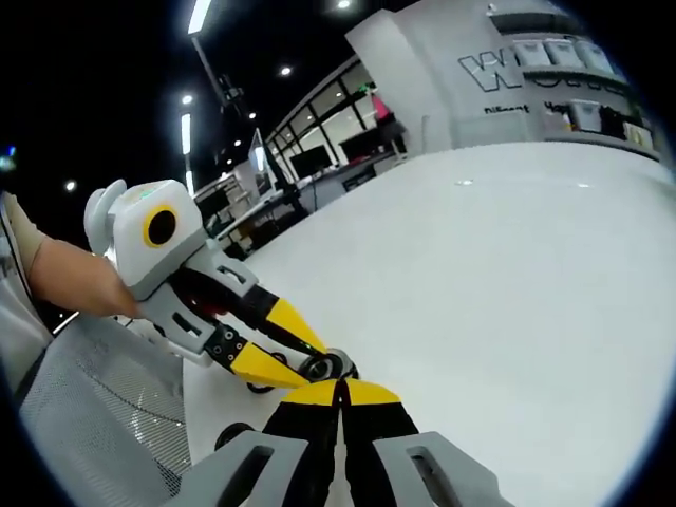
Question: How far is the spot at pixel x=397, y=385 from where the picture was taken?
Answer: 12.3 cm

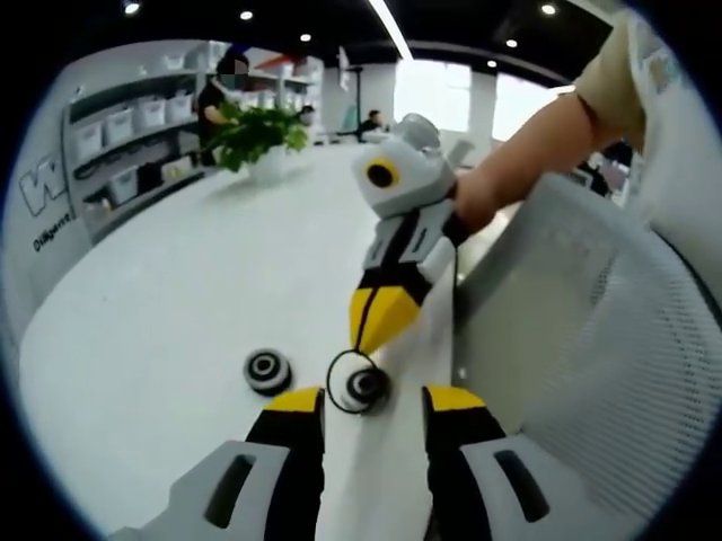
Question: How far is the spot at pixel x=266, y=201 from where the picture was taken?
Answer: 57.5 cm

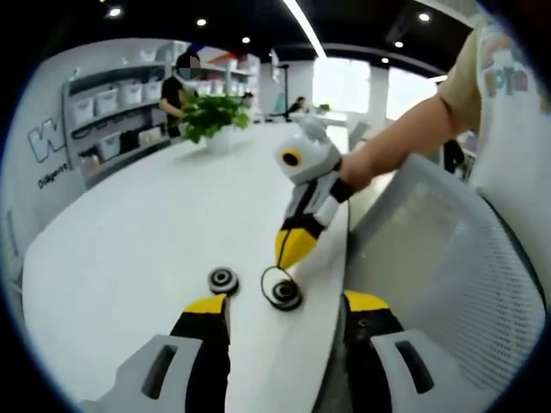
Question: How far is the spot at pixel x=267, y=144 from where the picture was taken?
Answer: 91.3 cm

